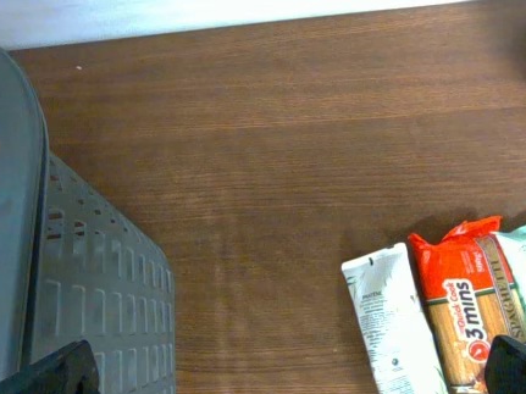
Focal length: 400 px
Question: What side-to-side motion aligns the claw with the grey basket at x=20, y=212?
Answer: 10.2 centimetres left

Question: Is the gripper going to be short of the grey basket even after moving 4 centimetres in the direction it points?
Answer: yes

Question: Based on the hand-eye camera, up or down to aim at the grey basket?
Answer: up

